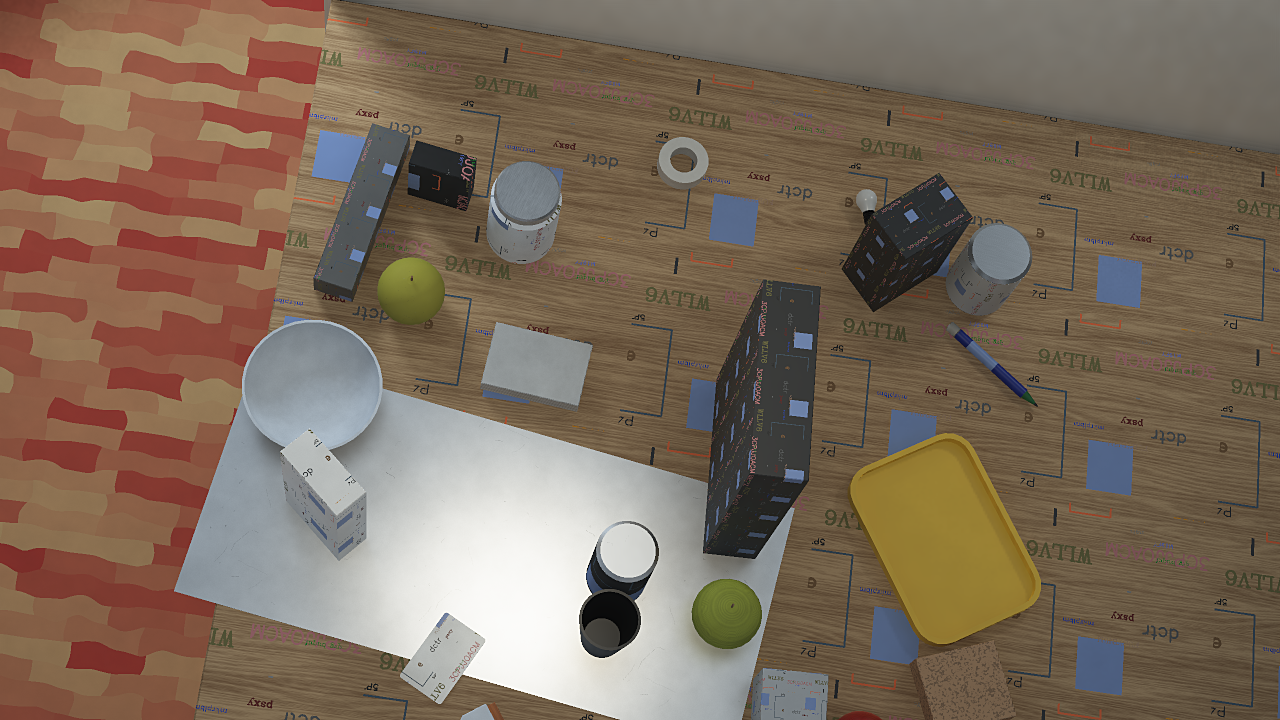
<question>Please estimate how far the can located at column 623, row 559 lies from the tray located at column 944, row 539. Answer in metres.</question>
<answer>The can located at column 623, row 559 and the tray located at column 944, row 539 are 0.40 meters apart.</answer>
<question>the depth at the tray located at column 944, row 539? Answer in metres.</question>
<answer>The distance between the lens and the tray located at column 944, row 539 is 2.45 meters.</answer>
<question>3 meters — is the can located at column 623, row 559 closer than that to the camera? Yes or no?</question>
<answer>Yes</answer>
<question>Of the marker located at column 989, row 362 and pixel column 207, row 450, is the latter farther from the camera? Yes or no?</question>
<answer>Yes</answer>
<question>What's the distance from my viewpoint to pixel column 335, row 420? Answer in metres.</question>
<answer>Along the camera's viewing axis, pixel column 335, row 420 is 2.41 meters out.</answer>
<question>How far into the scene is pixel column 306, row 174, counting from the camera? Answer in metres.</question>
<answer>The distance between the lens and pixel column 306, row 174 is 2.51 meters.</answer>
